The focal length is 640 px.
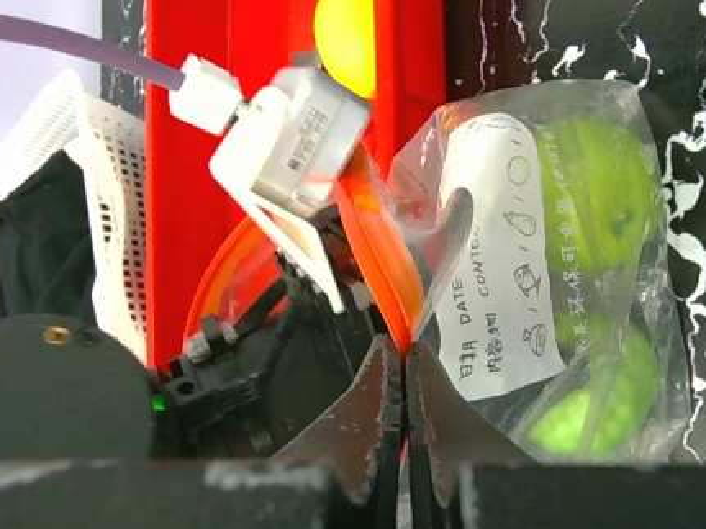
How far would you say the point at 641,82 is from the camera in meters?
0.338

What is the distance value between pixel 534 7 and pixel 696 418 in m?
0.258

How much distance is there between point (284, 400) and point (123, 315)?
0.427 meters

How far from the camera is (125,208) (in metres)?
0.617

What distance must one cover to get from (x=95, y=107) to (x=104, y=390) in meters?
0.548

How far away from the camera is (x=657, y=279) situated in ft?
1.039

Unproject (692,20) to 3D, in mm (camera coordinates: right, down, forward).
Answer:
(177, -128, 318)

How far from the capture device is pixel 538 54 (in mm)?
385

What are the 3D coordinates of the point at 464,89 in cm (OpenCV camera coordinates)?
(7.5, -11.7, 42.5)

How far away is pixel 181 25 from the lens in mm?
586

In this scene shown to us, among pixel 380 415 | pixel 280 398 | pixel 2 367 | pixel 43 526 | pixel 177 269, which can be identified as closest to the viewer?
pixel 43 526

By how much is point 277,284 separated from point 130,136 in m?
0.486

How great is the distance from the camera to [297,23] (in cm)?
55.4

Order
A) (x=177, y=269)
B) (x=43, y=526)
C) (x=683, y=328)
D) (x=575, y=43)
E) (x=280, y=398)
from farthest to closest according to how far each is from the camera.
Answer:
(x=177, y=269) → (x=575, y=43) → (x=683, y=328) → (x=280, y=398) → (x=43, y=526)

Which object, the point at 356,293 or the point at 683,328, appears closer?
the point at 356,293

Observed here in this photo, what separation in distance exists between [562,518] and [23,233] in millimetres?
698

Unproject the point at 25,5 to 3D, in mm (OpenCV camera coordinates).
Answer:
(-406, -322, 833)

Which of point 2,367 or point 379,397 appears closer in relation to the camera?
point 379,397

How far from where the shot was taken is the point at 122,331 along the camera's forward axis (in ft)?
1.959

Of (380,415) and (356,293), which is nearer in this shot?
(380,415)

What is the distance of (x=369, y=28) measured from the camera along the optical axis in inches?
16.10

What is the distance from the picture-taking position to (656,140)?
1.086 ft

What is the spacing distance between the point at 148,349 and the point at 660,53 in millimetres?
455
